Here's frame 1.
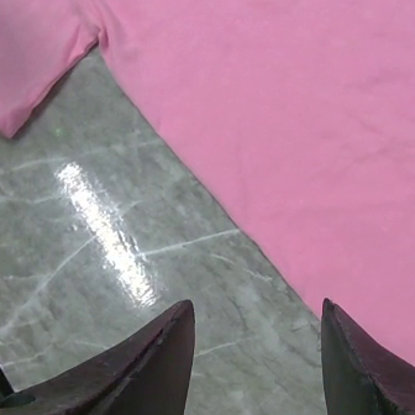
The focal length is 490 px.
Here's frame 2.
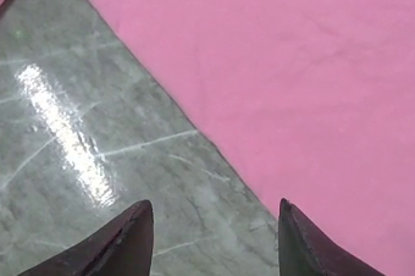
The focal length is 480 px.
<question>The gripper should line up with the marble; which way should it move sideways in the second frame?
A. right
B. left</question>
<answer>B</answer>
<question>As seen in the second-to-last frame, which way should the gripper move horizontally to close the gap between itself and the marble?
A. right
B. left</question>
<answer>B</answer>
